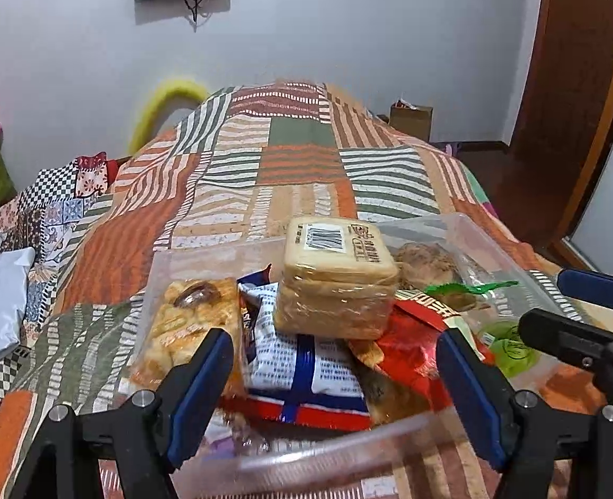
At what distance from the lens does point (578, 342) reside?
0.304 feet

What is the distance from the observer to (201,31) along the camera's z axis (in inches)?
43.70

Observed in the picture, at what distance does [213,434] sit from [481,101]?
2237mm

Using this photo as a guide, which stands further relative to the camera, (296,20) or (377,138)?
(296,20)

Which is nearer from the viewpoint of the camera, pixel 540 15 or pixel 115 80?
pixel 115 80

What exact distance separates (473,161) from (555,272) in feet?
6.08

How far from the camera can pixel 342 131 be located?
53.7cm

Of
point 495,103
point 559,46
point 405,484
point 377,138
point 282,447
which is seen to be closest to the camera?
point 405,484

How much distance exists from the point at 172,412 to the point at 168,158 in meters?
0.52

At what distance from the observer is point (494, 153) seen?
77.71 inches

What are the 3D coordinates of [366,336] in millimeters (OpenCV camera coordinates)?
(29, 43, 153)

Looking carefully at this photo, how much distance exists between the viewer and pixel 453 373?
3.50 inches

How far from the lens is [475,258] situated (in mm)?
241

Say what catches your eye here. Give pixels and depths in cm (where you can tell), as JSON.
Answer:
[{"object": "clear plastic bin", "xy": [314, 452]}, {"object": "red packet", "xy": [409, 346], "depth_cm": 14.6}, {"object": "green jelly cup", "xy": [509, 346], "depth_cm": 16.8}, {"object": "blue-and-white packet", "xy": [303, 362], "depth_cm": 16.0}, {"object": "wooden door", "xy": [578, 66], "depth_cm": 114.0}, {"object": "patchwork bedspread", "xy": [282, 161], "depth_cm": 44.8}]

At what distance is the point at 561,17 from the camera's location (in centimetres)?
110.5

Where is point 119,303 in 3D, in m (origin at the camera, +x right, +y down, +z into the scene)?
(-0.180, 0.050, 0.270)

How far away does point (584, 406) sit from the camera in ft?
0.52

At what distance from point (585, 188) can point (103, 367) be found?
4.883ft
